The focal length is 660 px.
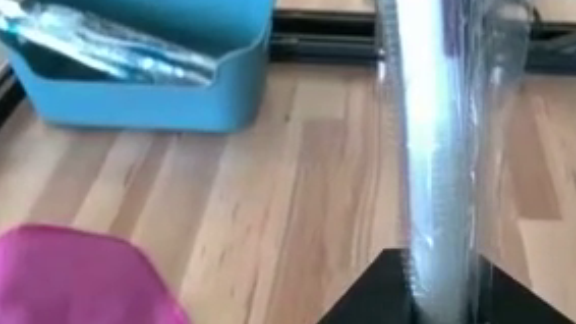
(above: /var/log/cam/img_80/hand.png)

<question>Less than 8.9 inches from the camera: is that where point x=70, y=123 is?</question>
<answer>nope</answer>
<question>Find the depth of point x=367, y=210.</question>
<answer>approx. 18.5 inches</answer>
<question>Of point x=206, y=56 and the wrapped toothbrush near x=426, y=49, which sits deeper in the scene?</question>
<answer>point x=206, y=56</answer>
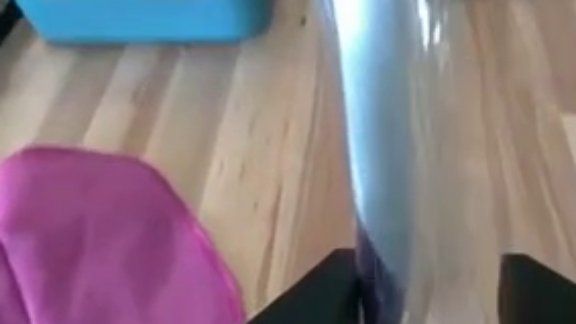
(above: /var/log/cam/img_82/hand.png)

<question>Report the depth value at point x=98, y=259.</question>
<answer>approx. 14.0 inches</answer>
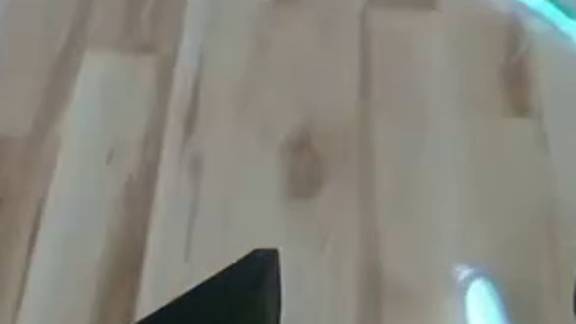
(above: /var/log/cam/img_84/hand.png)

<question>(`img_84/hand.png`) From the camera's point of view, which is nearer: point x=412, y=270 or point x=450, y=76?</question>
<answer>point x=412, y=270</answer>
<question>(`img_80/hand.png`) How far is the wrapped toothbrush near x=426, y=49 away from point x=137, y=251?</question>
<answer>approx. 15.3 inches</answer>
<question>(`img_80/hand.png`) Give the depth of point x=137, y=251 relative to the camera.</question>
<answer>approx. 17.6 inches</answer>
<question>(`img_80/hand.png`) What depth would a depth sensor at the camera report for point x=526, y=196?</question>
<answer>approx. 18.7 inches</answer>
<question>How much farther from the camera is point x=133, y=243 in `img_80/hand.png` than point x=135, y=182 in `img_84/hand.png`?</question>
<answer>6.2 inches</answer>
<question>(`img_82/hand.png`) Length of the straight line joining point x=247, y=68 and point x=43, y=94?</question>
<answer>approx. 5.6 inches</answer>
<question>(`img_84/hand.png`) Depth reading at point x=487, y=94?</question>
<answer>approx. 12.8 inches</answer>
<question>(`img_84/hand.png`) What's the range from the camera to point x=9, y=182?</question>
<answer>approx. 11.7 inches</answer>
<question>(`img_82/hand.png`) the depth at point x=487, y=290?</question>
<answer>approx. 12.8 inches</answer>
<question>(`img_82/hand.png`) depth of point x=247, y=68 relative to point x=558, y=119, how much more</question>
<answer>approx. 2.9 inches</answer>
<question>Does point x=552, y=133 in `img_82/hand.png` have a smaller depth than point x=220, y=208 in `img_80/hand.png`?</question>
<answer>yep</answer>
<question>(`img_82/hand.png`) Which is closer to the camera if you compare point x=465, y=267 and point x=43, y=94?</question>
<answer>point x=465, y=267</answer>
